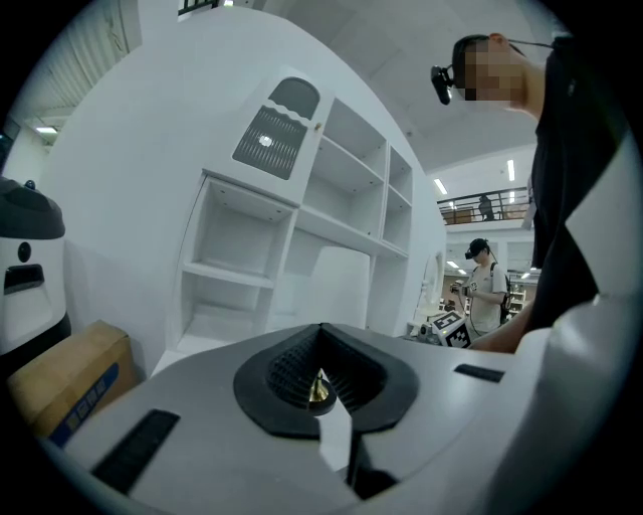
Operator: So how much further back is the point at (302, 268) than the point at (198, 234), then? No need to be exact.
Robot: 0.37 metres
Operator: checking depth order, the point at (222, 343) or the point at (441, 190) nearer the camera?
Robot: The point at (222, 343)
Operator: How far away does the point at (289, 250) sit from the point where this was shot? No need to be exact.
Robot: 0.71 metres
